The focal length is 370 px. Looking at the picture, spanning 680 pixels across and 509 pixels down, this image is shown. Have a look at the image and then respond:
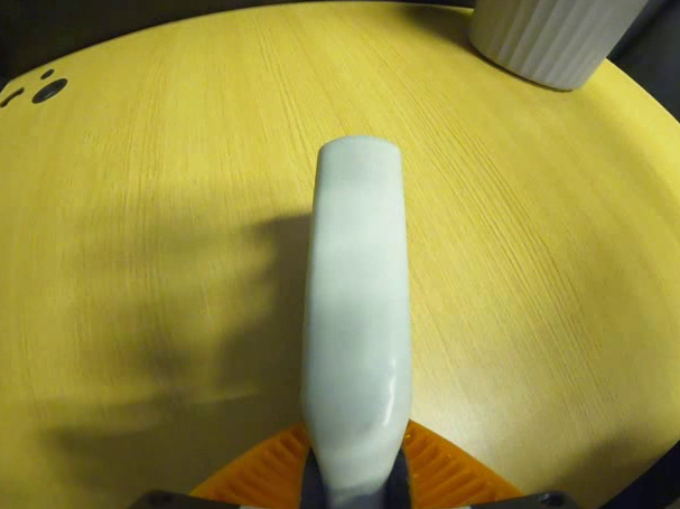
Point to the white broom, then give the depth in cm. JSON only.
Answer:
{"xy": [357, 297], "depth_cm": 11.4}

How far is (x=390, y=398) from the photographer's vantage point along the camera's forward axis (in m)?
0.101

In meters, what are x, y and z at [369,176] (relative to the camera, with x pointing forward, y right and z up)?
(0.136, 0.011, 0.035)

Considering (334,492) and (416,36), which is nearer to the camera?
(334,492)

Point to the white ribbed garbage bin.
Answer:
(559, 6)

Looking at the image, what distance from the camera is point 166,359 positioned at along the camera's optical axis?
0.588ft

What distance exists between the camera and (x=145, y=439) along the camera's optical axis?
0.157 m

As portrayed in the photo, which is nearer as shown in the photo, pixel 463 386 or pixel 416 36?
pixel 463 386

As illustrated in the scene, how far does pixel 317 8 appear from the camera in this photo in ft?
1.268

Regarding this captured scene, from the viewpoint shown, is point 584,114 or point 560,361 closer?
point 560,361

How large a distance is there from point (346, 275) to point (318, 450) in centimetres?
6.7

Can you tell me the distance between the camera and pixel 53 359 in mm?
166

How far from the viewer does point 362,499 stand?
9.2 cm

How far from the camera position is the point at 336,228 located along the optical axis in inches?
4.93

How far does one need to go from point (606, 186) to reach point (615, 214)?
0.124ft

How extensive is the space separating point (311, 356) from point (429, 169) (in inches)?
7.90

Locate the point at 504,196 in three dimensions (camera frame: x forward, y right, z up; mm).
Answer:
(254, 127, 52)

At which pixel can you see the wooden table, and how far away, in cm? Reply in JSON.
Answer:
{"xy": [105, 218], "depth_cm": 21.5}

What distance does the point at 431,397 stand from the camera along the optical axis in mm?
183

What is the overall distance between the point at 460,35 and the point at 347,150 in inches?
16.34
